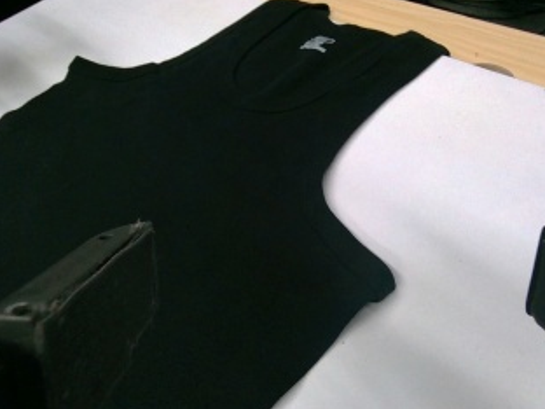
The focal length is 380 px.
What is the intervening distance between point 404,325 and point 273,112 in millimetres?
192

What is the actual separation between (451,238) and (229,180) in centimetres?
15.4

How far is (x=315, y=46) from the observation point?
35.3 cm

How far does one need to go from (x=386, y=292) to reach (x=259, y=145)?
147 millimetres

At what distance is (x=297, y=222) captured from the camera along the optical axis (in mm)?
246

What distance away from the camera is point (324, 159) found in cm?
27.1

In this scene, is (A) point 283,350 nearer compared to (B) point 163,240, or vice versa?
(A) point 283,350

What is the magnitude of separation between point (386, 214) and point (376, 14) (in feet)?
0.905

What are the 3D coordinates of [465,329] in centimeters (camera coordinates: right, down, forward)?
(10.0, 6.5, 18.8)

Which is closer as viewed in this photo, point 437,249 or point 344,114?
point 437,249

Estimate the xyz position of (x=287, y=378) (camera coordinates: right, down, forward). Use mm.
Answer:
(8, 90, 195)

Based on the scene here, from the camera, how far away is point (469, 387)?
0.566ft

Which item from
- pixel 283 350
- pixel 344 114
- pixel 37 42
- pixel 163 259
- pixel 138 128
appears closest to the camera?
pixel 283 350

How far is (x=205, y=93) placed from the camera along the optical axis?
0.345 metres

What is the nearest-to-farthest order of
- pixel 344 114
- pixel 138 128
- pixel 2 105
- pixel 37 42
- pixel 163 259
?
pixel 163 259
pixel 344 114
pixel 138 128
pixel 2 105
pixel 37 42

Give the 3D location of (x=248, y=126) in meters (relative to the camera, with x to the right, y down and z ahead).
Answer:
(-0.018, -0.062, 0.307)

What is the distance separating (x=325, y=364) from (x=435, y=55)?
10.54 inches

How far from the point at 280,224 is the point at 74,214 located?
15.8 centimetres

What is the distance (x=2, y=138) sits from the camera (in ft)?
1.221

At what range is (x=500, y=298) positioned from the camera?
19.2 centimetres

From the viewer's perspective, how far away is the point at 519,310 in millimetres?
186

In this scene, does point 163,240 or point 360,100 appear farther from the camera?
point 360,100

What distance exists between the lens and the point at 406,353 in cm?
18.8
